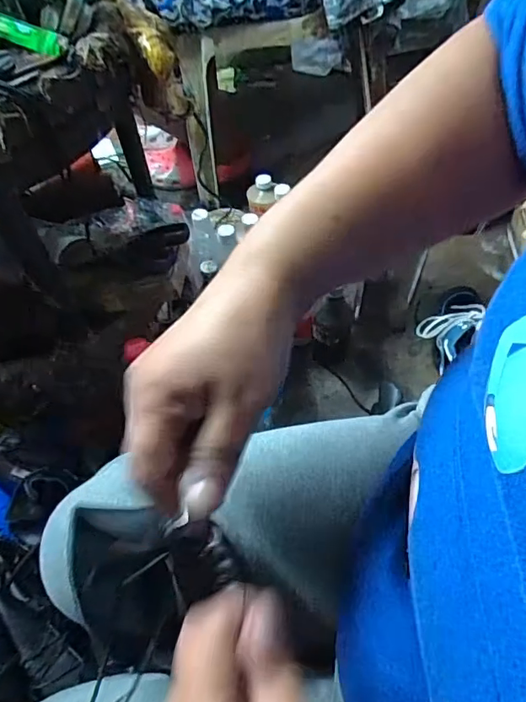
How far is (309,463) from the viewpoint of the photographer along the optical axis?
1.095ft

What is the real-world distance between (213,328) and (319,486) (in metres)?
0.146

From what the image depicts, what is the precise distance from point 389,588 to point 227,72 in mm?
1567

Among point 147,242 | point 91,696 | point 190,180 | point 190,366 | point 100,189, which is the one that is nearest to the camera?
point 190,366

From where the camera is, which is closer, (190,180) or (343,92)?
(190,180)

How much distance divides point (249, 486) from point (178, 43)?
86.1 cm

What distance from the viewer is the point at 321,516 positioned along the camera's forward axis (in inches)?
12.36

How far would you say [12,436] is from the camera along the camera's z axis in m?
0.787

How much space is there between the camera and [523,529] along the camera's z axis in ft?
0.492

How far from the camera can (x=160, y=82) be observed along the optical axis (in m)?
0.543

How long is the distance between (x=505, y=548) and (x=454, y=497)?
3.9 centimetres

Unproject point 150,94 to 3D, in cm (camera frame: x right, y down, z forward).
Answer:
(-11.6, -26.6, 54.6)

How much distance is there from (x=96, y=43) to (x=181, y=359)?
0.389 meters

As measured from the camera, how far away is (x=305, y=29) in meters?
0.903

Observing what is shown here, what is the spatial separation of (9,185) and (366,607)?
1.418 ft

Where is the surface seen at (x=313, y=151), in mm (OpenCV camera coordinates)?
(136, -529, 1370)

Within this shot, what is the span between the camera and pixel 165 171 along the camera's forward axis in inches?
48.49

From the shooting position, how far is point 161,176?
1230 mm

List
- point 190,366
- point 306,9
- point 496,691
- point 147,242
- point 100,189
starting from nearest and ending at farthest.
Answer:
point 496,691 → point 190,366 → point 147,242 → point 100,189 → point 306,9

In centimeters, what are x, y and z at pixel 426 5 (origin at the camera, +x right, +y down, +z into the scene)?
(44.5, -93.3, 139.8)

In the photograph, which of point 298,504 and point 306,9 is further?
point 306,9

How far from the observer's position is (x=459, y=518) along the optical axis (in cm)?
19.0

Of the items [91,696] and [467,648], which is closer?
[467,648]
